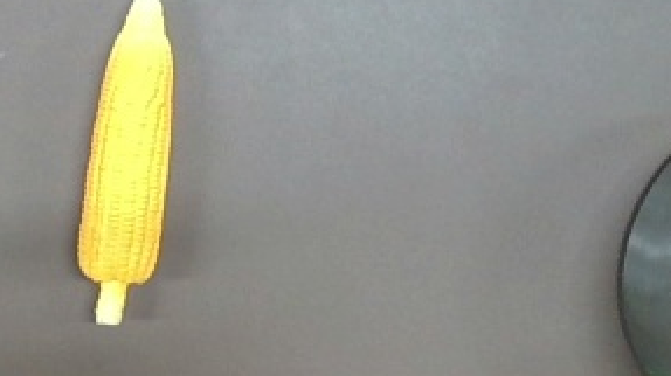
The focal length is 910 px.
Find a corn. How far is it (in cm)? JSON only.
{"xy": [125, 171], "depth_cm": 54.6}
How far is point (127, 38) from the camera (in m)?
0.546
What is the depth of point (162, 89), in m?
0.545
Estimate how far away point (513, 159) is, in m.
0.585
